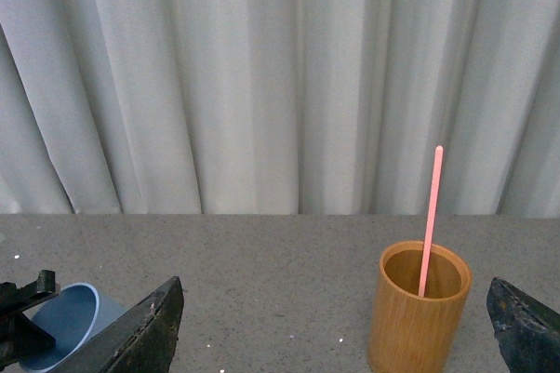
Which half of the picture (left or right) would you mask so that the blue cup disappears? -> Left
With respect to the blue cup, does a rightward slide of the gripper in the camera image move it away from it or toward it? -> Away from it
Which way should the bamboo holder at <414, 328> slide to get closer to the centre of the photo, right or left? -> Left
